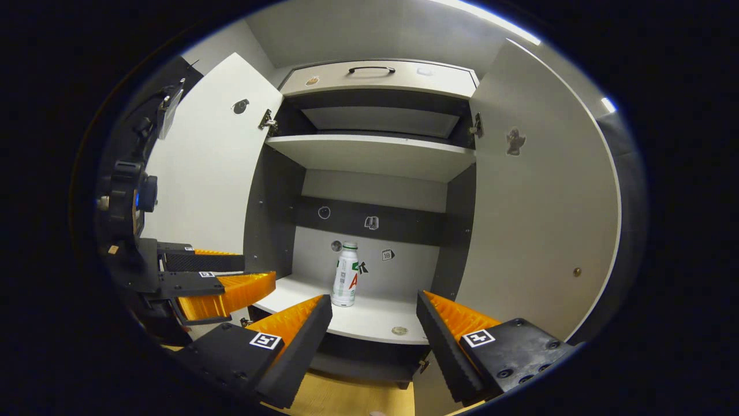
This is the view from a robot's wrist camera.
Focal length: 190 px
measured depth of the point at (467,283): 26.0 centimetres.
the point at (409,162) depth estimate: 43.6 centimetres.
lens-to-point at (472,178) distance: 34.5 centimetres.
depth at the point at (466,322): 8.3 centimetres.
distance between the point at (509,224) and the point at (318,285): 55.3 centimetres.
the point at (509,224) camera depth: 18.3 centimetres.
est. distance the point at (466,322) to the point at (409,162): 41.6 centimetres.
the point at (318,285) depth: 53.9 centimetres.
